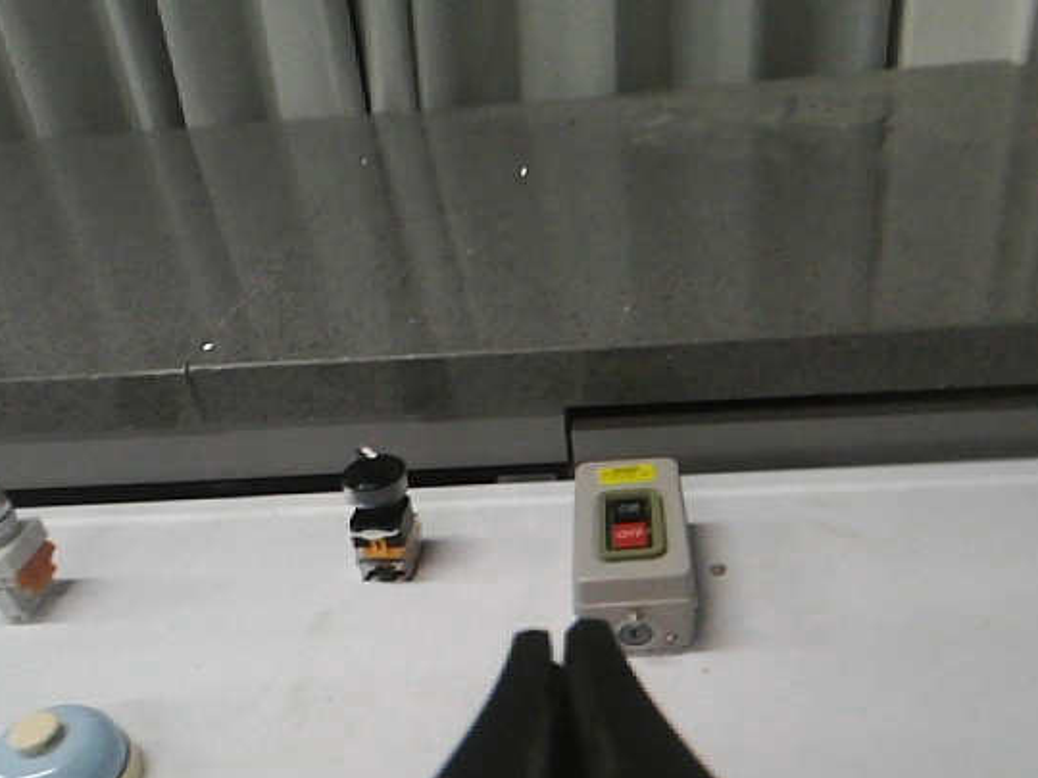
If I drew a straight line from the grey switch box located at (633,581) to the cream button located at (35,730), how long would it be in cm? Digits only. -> 26.4
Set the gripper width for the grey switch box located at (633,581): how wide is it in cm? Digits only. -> 5.6
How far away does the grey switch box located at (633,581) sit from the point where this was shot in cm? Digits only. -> 44.1
